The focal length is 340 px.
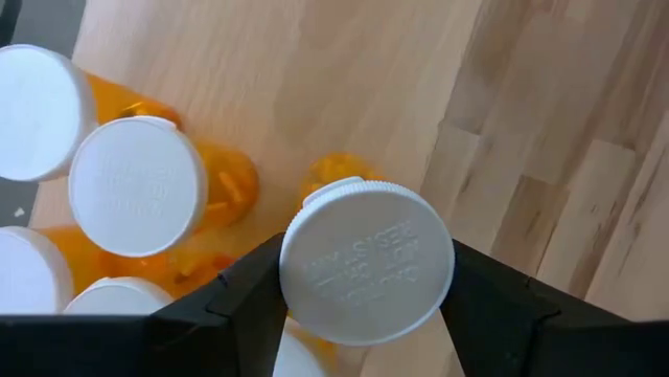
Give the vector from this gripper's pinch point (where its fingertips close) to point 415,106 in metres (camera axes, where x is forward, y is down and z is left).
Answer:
(0.054, -0.060, -0.028)

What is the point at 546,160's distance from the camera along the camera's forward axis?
297 millimetres

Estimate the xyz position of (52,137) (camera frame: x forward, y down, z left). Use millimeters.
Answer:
(107, -17, 91)

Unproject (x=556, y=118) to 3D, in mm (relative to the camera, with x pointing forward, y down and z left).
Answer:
(294, -63, -193)

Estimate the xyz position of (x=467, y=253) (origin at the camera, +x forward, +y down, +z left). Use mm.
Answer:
(88, 16, -34)

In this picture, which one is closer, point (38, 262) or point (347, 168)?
point (38, 262)

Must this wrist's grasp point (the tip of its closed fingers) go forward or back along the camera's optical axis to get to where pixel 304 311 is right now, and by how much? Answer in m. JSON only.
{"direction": "back", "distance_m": 0.022}

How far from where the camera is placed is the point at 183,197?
0.350 feet

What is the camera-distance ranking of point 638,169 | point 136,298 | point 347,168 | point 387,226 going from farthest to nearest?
1. point 638,169
2. point 347,168
3. point 136,298
4. point 387,226

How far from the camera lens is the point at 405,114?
164 millimetres

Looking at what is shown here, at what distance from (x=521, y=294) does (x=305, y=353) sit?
71 millimetres

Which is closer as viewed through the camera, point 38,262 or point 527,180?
point 38,262

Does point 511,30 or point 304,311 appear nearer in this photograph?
point 304,311

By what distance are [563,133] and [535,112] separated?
0.030m

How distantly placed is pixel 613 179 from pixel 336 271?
0.317 meters

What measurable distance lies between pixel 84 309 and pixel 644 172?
394mm

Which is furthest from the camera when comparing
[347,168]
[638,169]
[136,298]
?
[638,169]

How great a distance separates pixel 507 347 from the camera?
2.63 inches

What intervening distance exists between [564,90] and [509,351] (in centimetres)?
30.5

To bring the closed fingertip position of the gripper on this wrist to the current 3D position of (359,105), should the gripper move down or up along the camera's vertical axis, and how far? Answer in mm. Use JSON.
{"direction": "up", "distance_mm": 61}

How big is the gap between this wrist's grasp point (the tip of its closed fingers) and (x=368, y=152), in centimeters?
6.7

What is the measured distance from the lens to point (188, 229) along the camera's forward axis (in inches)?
4.28

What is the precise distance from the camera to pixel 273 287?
80 mm

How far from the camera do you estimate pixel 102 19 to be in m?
0.177

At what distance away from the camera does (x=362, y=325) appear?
89 mm

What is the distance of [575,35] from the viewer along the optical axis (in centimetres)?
29.0

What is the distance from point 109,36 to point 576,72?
1.144 ft
